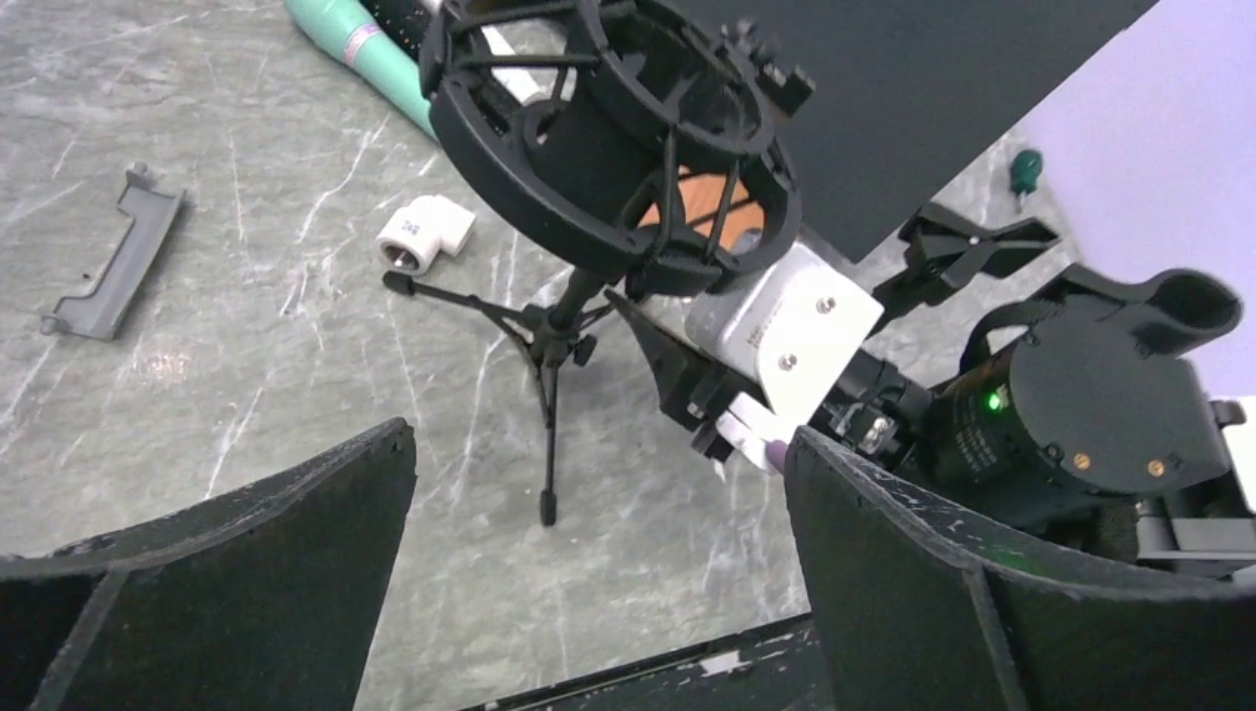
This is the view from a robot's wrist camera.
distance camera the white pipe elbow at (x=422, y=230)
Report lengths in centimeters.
42.5 cm

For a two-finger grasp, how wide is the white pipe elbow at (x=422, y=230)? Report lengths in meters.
0.038 m

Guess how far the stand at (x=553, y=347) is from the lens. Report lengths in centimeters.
40.0 cm

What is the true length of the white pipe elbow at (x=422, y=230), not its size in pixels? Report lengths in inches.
2.5 in

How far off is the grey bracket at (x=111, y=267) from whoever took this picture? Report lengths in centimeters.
37.4 cm

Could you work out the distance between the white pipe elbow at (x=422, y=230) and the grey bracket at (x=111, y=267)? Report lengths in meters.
0.179 m

